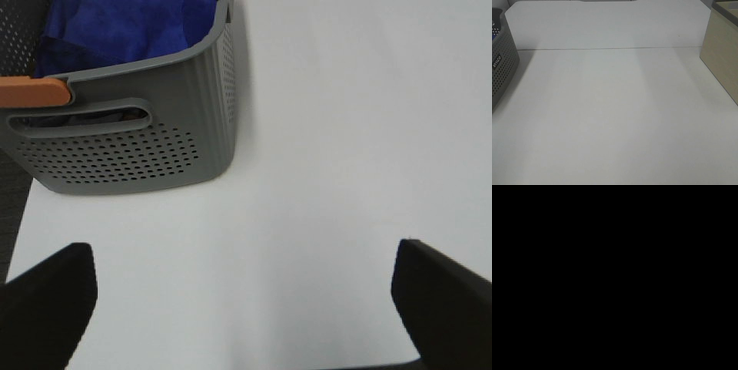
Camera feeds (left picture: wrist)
(1) From the camera's point of view, which is nearer: the spot at (360, 305) or the spot at (350, 84)?
(a) the spot at (360, 305) (b) the spot at (350, 84)
Solution: a
(2) For this image, is the camera closer to the spot at (321, 249) or not, when compared with the towel seen at (124, 26)?
(a) No (b) Yes
Solution: b
(3) How far is the spot at (168, 332) from where the picture was taken?
(a) 13.8 inches (b) 6.9 inches (c) 27.6 inches (d) 55.0 inches
Solution: a
(4) please estimate depth for the spot at (52, 150)
(a) 52.9 inches (b) 14.0 inches (c) 7.2 inches (d) 27.3 inches
Solution: b
(5) Is the spot at (256, 225) more distant from the camera than 23 inches?
(a) Yes (b) No
Solution: b
(6) I'd like to know the distance between the spot at (168, 332) and the towel seen at (124, 26).
(a) 23.7 inches (b) 13.8 inches
Solution: b
